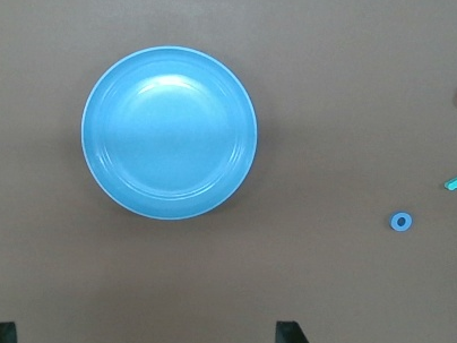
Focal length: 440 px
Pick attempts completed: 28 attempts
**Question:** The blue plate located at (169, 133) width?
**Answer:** About 199 millimetres across.

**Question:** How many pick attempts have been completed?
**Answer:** 28 pick attempts have been completed.

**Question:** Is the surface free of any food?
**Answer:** Yes, no food is visible.

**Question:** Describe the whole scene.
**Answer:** A shiny, empty blue plate sits on a plain grey-brown surface, seen from above. To the right are a small blue ring and a bit of a turquoise object at the edge of the view. Two dark gripper tips show along the bottom edge.

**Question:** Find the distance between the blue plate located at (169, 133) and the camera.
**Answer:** Close to 513 millimetres.

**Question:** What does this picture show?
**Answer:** It shows a round blue plate and a couple of small blue and turquoise items on a plain grey-brown surface.

